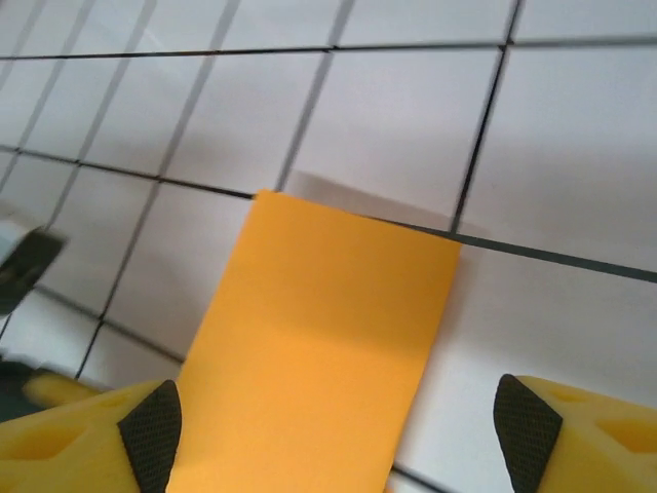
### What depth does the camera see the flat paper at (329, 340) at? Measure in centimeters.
Maybe 17.8 centimeters.

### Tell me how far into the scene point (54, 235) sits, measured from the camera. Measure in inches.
Roughly 7.2 inches.

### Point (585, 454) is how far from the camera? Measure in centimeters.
Roughly 6.2 centimeters.

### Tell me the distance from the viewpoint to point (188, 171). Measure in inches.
About 10.5 inches.

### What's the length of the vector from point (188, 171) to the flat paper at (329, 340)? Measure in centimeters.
~15.7 centimeters

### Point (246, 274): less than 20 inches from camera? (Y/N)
Y

